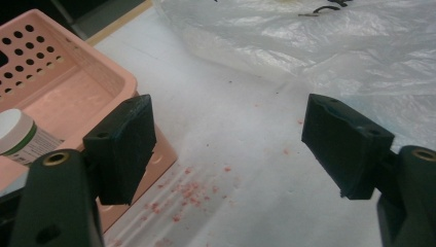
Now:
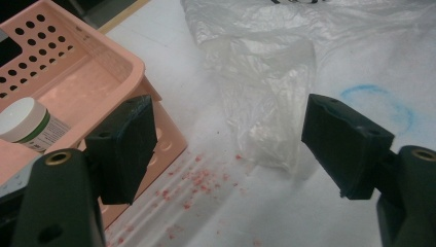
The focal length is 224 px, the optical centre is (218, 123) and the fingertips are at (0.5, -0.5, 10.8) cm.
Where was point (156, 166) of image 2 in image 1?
[147, 178]
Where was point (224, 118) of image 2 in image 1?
[214, 131]
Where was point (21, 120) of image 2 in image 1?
[6, 132]
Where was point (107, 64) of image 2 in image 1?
[97, 75]
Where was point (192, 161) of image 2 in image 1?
[182, 173]
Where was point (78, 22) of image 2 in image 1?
[67, 33]
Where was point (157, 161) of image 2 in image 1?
[148, 172]
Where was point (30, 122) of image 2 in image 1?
[16, 134]
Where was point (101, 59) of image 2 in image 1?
[90, 70]
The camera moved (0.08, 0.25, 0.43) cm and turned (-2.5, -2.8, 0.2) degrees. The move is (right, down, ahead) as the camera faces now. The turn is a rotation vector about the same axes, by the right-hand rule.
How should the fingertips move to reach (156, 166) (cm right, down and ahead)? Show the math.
In image 1: (147, 178)
Lens distortion: small
Without the rotation = (147, 178) rotated by (2.5, 2.8, -0.2) degrees = (160, 167)
Disparity in x = 160 - 156 = 4 px, too small to triangulate
Depth by eye ~ 16.8 cm
Right of the camera = (x - centre x) * depth / focal length = (156 - 218) * 16.8 / 224 = -4.7 cm
Down from the camera = (y - centre y) * depth / focal length = (166 - 123) * 16.8 / 224 = 3.2 cm
Offset = (right, down, depth) - fingertips = (-4.7, 3.2, 16.8) - (0.5, -0.5, 10.8) = (-5.2, 3.7, 6.0) cm
Between the fingers? no
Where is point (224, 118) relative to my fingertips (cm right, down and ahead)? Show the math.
In image 1: (214, 131)
Lens distortion: small
Without the rotation = (214, 131) rotated by (2.5, 2.8, -0.2) degrees = (225, 121)
Disparity in y = 121 - 118 = 3 px, too small to triangulate
Depth by eye ~ 19.0 cm
Right of the camera = (x - centre x) * depth / focal length = (224 - 218) * 19.0 / 224 = 0.5 cm
Down from the camera = (y - centre y) * depth / focal length = (118 - 123) * 19.0 / 224 = -0.4 cm
Offset = (right, down, depth) - fingertips = (0.5, -0.4, 19.0) - (0.5, -0.5, 10.8) = (0.0, 0.1, 8.2) cm
Between the fingers? no
